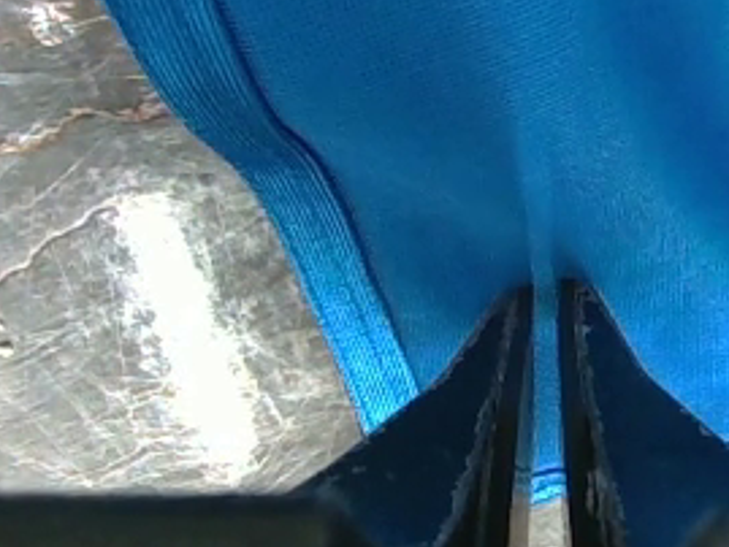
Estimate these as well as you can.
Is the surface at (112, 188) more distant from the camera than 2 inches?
yep
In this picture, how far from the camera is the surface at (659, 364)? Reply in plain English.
That's 6.5 inches.
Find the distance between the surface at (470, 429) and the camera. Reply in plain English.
Its depth is about 3.8 inches.
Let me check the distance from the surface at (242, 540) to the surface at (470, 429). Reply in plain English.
~2.4 inches
